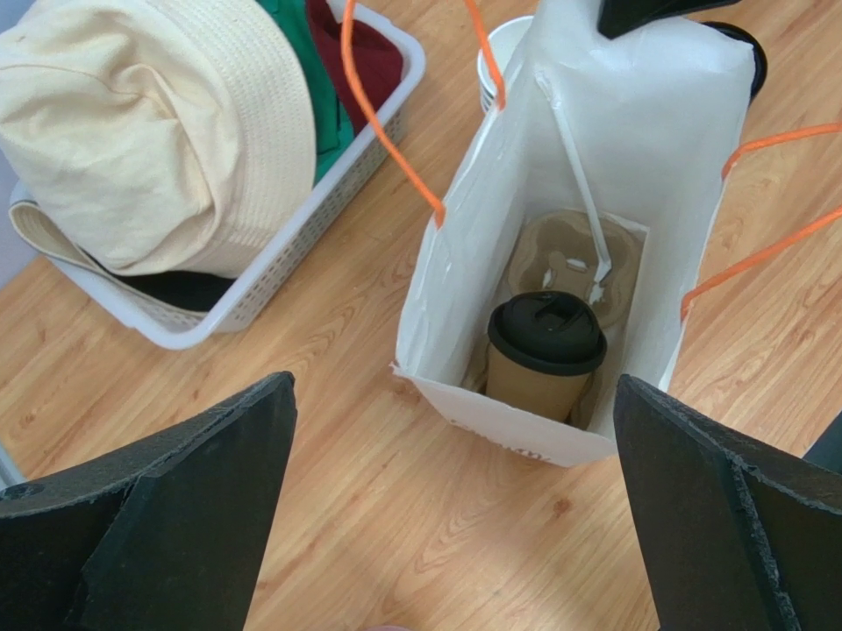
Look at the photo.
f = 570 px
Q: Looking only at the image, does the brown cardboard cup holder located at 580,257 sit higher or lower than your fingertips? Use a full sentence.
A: The brown cardboard cup holder located at 580,257 is higher in the image.
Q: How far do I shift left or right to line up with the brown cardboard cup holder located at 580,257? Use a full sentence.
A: The off-center distance of the brown cardboard cup holder located at 580,257 from the gripper centerline is 10.2 cm to the right.
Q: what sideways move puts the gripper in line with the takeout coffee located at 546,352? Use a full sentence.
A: The lateral move that lines the hand up with the takeout coffee located at 546,352 is 6.2 cm to the right.
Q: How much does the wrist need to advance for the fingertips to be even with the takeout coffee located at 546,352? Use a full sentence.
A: For the fingertips to be even with the takeout coffee located at 546,352, the arm must advance 15.4 cm.
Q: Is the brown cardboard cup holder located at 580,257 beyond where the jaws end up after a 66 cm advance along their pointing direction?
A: No.
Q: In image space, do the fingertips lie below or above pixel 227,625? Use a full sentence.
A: In the picture, the fingertips are above pixel 227,625.
